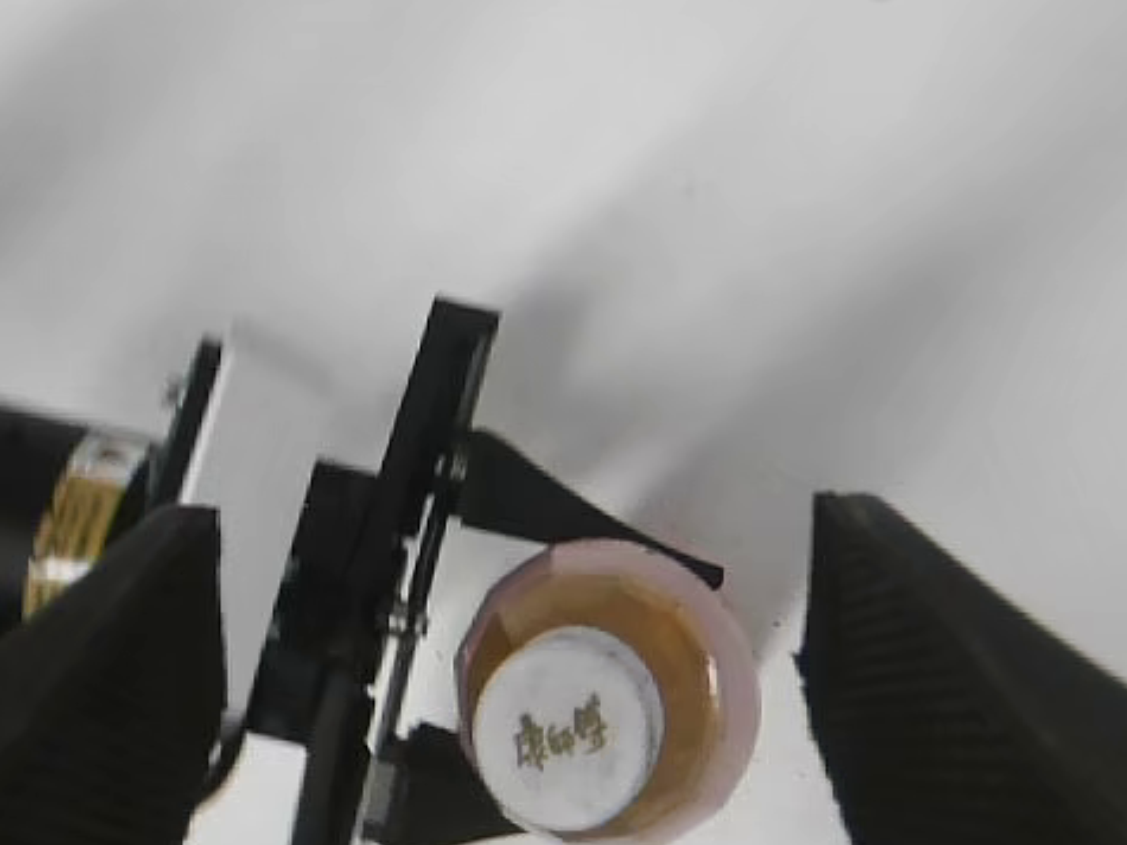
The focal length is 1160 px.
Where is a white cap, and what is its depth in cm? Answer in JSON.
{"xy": [568, 718], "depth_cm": 18.4}
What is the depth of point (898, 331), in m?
0.40
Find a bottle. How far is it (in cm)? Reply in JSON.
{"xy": [606, 670], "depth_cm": 18.5}
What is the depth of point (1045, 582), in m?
0.38
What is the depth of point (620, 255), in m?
0.41
